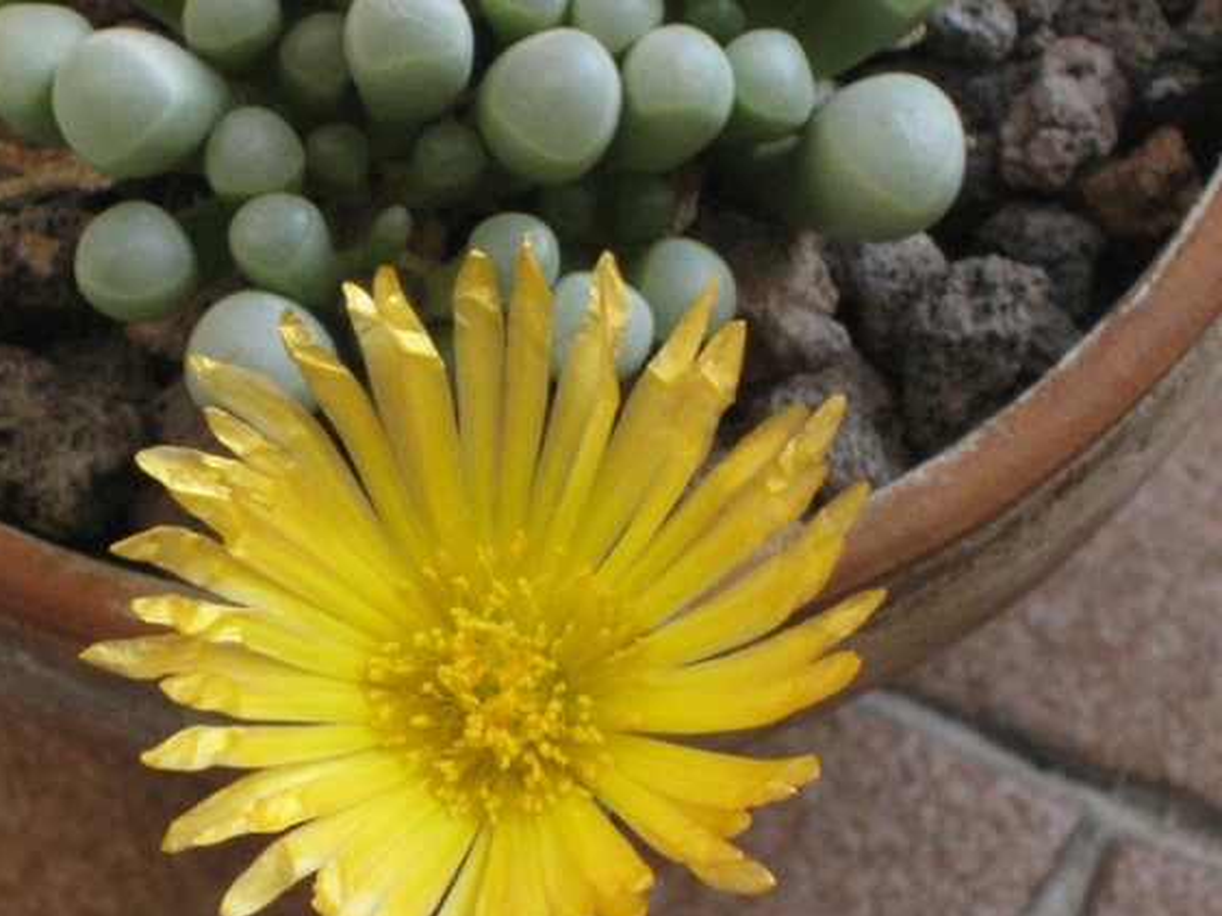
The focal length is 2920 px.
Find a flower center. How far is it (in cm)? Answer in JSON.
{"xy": [487, 708], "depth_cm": 20.4}
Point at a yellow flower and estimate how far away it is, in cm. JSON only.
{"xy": [489, 630], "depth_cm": 20.5}
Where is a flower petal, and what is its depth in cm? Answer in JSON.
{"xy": [580, 417], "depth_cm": 19.5}
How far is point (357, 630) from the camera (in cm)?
20.2
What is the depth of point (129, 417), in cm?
21.4
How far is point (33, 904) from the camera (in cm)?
27.8
